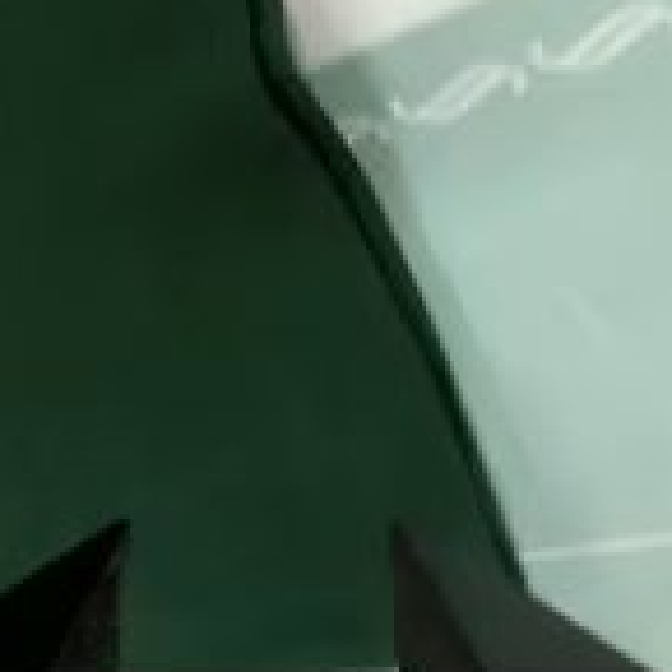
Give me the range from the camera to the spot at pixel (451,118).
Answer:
About 25.8 centimeters from the camera.
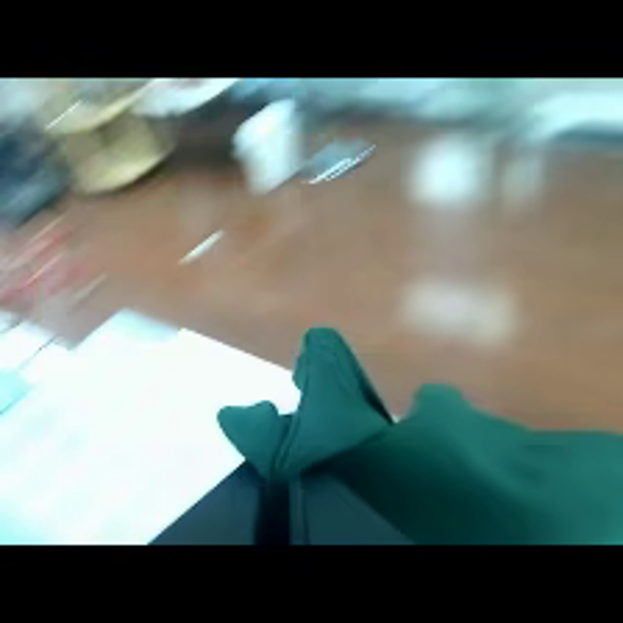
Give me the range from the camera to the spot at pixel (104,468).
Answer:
About 85.3 centimeters from the camera.
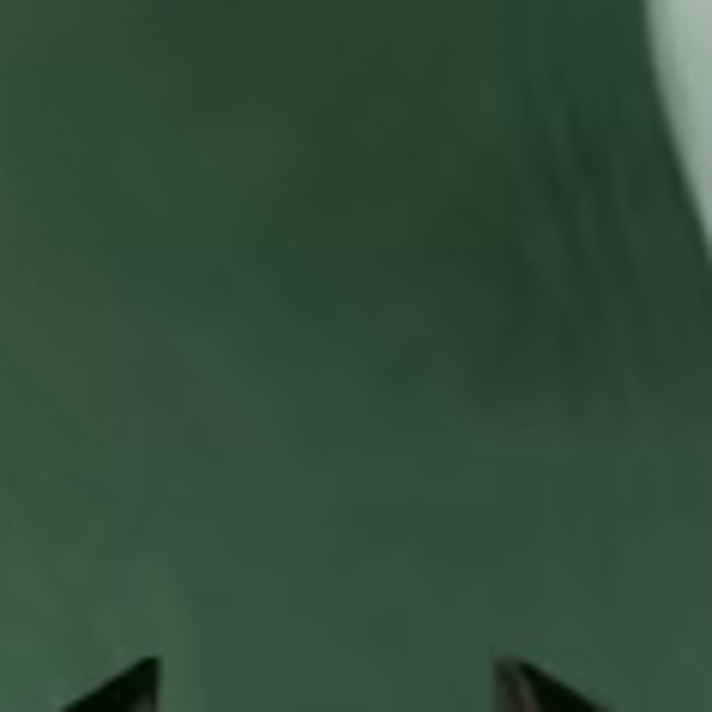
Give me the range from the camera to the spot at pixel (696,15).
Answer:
About 20.1 centimeters from the camera.
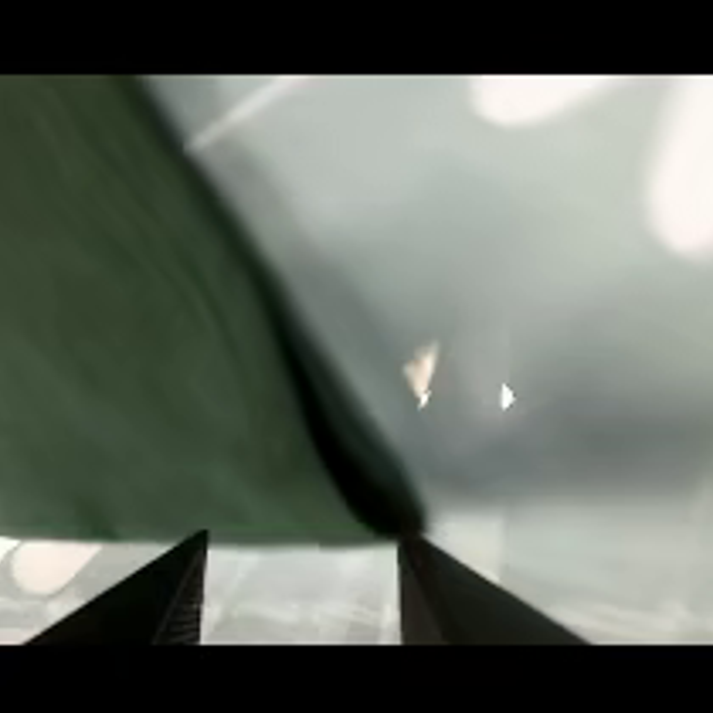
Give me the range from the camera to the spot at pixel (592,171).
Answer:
About 11.6 centimeters from the camera.
